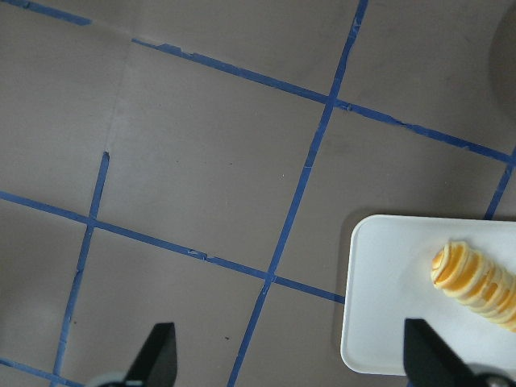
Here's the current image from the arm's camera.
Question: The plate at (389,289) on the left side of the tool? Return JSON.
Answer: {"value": false}

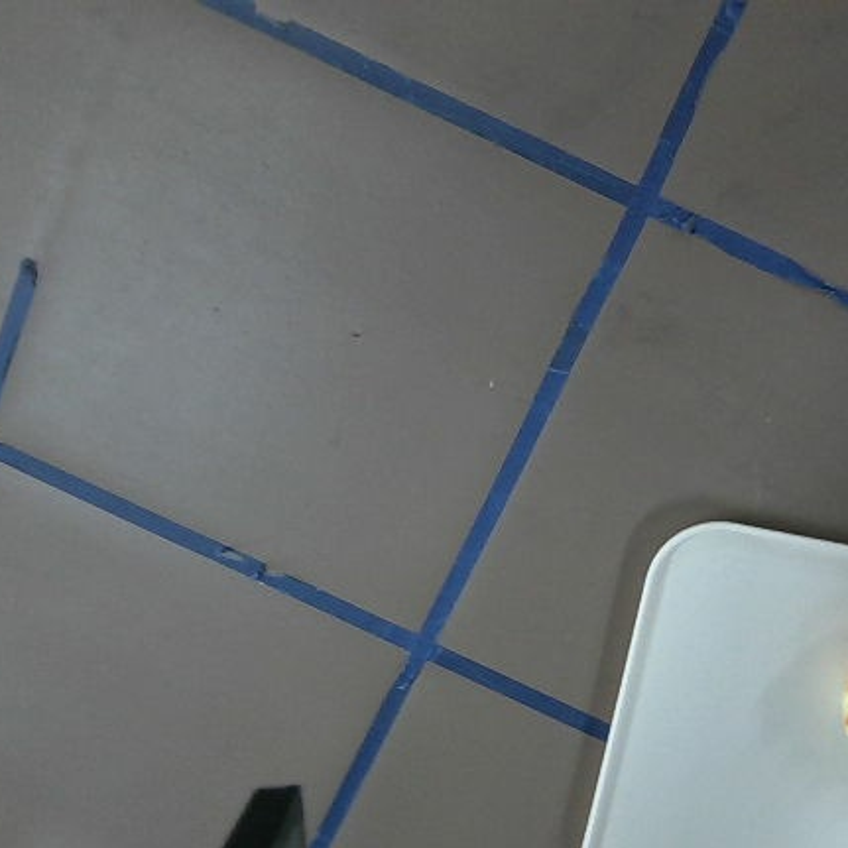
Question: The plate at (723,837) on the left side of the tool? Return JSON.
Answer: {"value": false}

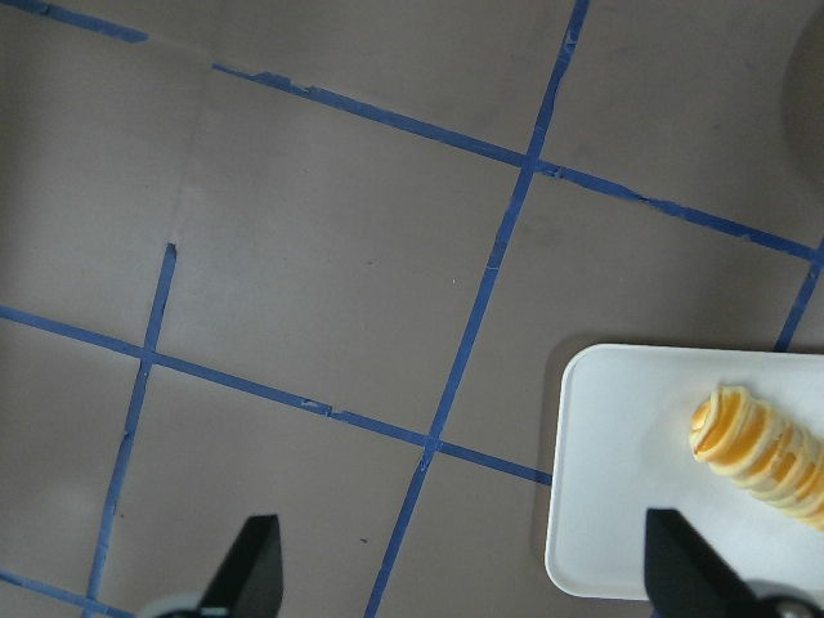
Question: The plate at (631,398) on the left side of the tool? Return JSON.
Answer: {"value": false}

